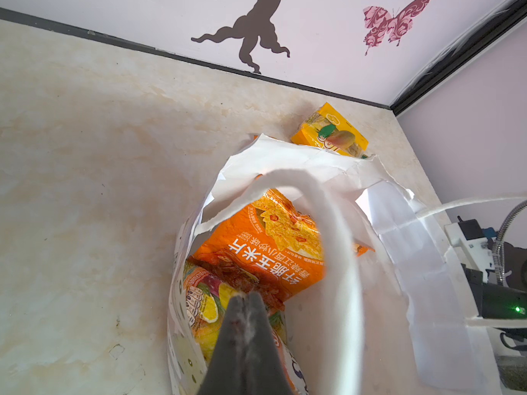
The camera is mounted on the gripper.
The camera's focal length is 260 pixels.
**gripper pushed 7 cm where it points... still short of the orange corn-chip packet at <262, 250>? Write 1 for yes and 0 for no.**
1

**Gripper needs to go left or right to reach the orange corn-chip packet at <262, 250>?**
right

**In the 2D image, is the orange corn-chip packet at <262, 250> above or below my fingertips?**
above

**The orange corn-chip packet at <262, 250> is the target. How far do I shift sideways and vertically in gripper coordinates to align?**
2.4 cm to the right, then 10.6 cm down

